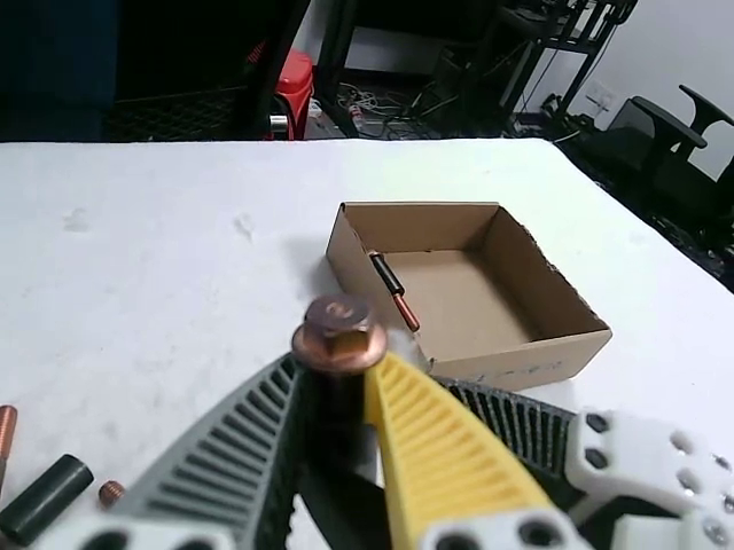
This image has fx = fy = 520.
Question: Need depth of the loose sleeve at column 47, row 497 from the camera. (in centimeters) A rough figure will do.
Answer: 19

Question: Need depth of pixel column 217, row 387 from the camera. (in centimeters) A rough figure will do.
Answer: 25

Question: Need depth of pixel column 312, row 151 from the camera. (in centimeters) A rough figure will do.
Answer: 43

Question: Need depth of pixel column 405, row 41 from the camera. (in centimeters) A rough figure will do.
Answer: 190

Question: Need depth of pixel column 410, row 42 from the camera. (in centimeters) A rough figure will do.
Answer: 192

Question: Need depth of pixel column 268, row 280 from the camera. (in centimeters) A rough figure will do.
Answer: 31

